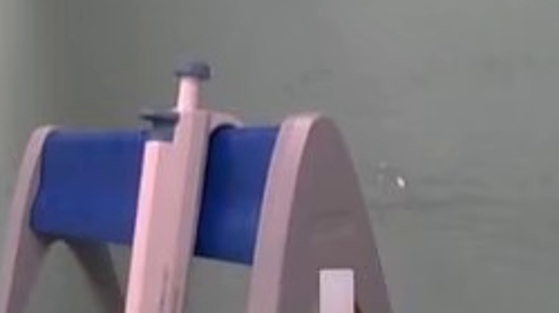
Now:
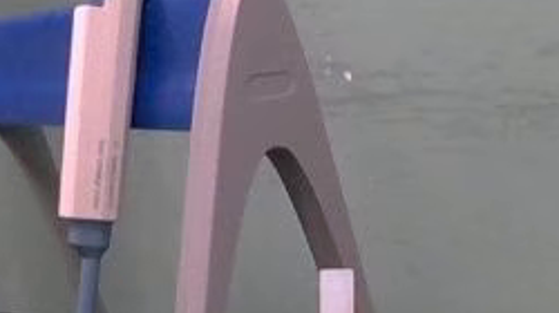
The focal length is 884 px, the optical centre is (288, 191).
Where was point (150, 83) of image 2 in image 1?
[215, 213]
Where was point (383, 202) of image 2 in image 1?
[432, 307]
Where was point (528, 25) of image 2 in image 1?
out of view
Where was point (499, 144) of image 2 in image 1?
[550, 257]
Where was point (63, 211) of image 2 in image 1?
out of view
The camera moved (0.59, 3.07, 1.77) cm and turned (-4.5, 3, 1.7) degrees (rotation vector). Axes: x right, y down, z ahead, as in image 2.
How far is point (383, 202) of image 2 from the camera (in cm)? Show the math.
In image 1: (432, 307)
Lens distortion: small
With the camera's turn undone = (432, 307) rotated by (4.5, -3, -1.7) degrees = (386, 233)
Shift in y = 233 - 202 = 31 px
Pixels from centre = 233 - 191 = 42 px
Depth = (focal length * move down - pixels from centre * move ahead) / shift = (884 * 3.07 - 42 * 1.77) / 31 = (2713.88 - 74.34) / 31 = 2639.54 / 31 = 85.1 cm
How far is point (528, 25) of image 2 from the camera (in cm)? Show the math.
In image 1: out of view, so can't triangulate
Depth by eye: about 70.0 cm
